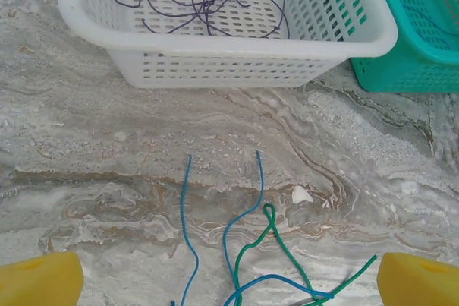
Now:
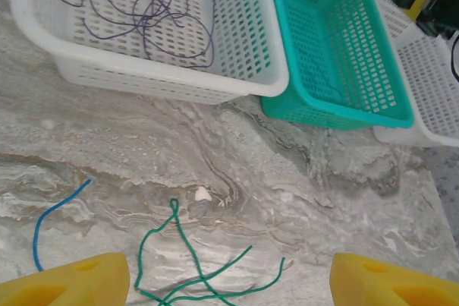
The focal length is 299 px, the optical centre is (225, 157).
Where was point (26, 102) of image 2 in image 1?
[96, 116]
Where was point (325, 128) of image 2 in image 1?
[446, 94]
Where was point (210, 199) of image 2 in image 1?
[311, 200]
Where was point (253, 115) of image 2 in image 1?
[347, 92]
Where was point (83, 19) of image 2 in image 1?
[142, 20]
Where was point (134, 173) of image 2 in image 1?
[217, 179]
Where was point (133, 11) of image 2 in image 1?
[192, 1]
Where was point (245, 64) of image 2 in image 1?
[331, 29]
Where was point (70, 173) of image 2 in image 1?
[148, 187]
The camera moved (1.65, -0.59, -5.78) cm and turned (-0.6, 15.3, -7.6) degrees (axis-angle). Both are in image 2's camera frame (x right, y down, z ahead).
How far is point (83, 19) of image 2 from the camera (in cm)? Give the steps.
Match in image 1: (142, 20)
Lens distortion: small
With the camera's turn undone = (142, 20) rotated by (0.6, -15.3, 7.6) degrees = (69, -16)
Shift in y = -16 - 19 = -35 px
Pixels from centre = -16 - 157 = -173 px
Depth = (focal length * move down - pixels from centre * move ahead) / shift = (299 * (-0.59) - (-173) * (-5.78)) / (-35) = (-176.41 - 999.94) / (-35) = -1176.35 / (-35) = 33.6 cm
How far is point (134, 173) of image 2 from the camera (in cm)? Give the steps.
Match in image 1: (217, 179)
Lens distortion: small
With the camera's turn undone = (217, 179) rotated by (0.6, -15.3, 7.6) degrees = (132, 170)
Shift in y = 170 - 173 = -3 px, too small to triangulate
Depth ~ 32.2 cm
